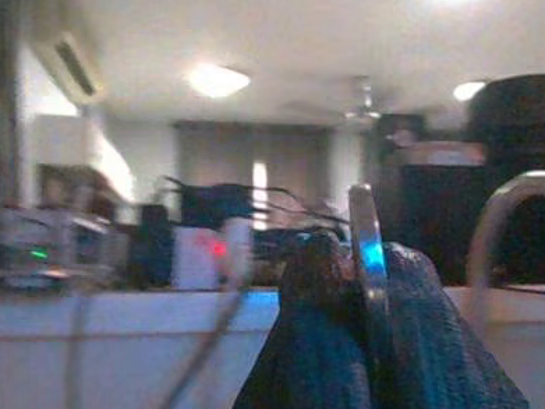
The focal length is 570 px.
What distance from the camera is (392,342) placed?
0.223ft

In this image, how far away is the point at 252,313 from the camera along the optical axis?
503 mm

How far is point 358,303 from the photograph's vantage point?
0.076 m

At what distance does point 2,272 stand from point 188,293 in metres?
0.158

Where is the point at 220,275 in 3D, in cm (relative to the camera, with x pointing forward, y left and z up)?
(55.9, 5.1, -7.1)

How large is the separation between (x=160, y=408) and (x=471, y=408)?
0.469 metres

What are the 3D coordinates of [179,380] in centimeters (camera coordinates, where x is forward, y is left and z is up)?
(49.1, 8.2, -15.5)

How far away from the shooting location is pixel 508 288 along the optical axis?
521 mm

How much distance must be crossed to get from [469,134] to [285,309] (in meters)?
0.776

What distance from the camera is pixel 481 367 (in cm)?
6.4

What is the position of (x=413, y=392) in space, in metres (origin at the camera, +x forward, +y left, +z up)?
(0.062, -0.016, -0.022)

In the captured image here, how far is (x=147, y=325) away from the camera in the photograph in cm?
49.4

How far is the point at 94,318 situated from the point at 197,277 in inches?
4.39

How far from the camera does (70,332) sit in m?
0.487

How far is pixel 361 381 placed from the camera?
0.063m

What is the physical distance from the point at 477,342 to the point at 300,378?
0.025 meters

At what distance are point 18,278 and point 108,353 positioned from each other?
0.319 ft

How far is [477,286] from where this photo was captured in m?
0.511
